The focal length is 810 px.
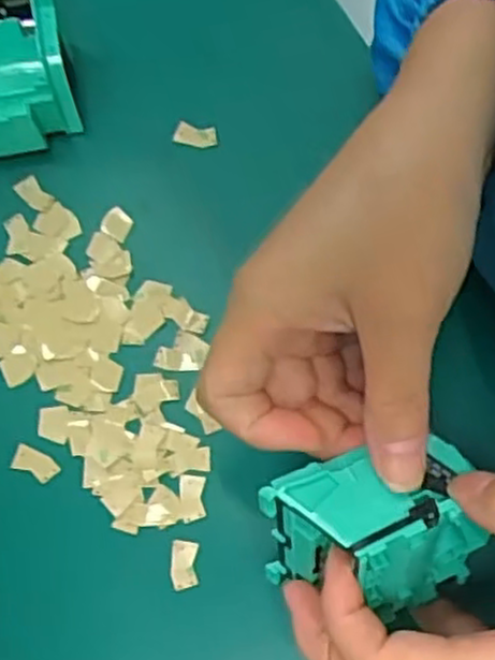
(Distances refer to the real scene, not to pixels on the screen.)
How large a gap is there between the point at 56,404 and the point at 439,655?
0.691 ft

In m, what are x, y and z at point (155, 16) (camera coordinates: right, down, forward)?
(-0.049, -0.169, 0.467)

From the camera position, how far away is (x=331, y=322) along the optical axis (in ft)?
0.867

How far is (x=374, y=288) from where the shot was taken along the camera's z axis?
0.253 meters

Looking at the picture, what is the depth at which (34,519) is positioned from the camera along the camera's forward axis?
14.02 inches

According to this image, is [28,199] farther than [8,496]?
Yes

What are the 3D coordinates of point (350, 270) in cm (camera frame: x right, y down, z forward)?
(3.2, -1.8, 25.4)

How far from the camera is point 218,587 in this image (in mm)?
342

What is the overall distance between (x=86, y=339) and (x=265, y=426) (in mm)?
136

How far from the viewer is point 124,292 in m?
0.389

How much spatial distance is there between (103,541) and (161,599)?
3.6 cm

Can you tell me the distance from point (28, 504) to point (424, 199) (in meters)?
0.219

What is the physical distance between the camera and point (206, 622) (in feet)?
1.113

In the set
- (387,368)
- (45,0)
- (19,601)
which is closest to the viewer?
(387,368)

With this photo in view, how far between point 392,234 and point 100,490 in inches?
7.21

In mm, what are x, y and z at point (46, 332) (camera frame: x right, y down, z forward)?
(-92, 2, 381)

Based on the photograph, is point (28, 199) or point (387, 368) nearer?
point (387, 368)

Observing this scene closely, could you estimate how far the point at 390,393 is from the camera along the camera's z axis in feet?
0.845

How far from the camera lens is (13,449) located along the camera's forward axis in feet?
1.209

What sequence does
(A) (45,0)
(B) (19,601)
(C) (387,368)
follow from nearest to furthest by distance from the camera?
(C) (387,368) → (B) (19,601) → (A) (45,0)

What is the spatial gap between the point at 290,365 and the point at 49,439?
0.137m

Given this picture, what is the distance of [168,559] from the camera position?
0.346 m

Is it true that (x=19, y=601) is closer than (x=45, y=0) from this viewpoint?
Yes
